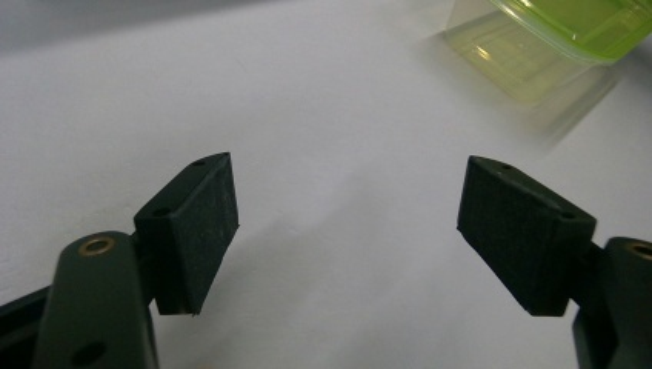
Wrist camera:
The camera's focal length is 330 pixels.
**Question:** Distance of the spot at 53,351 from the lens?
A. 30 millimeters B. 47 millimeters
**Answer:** B

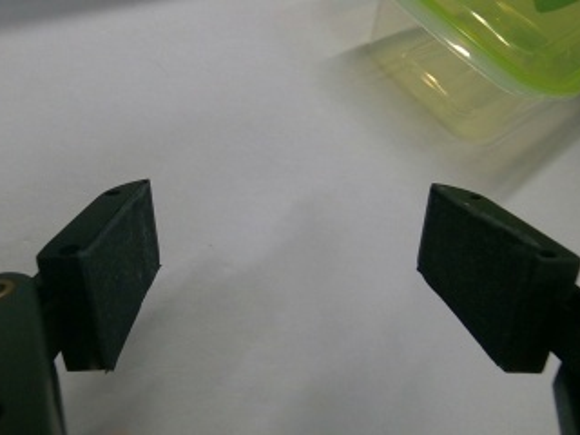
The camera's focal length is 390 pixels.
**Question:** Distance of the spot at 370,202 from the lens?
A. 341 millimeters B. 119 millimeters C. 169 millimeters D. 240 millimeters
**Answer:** C

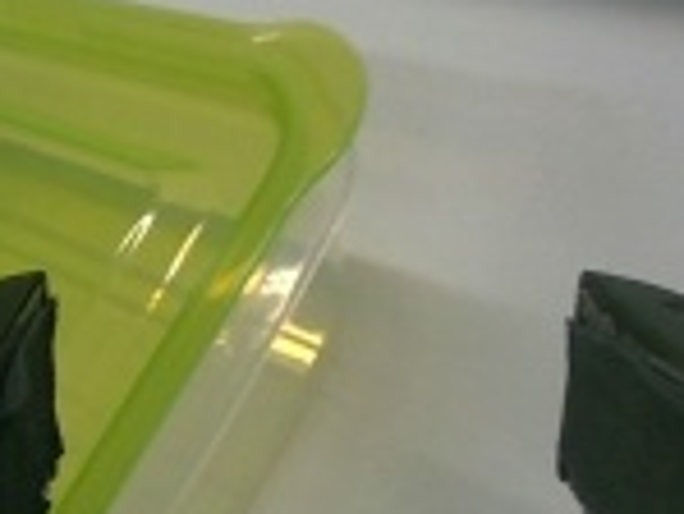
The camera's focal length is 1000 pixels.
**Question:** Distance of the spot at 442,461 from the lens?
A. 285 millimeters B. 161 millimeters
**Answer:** B

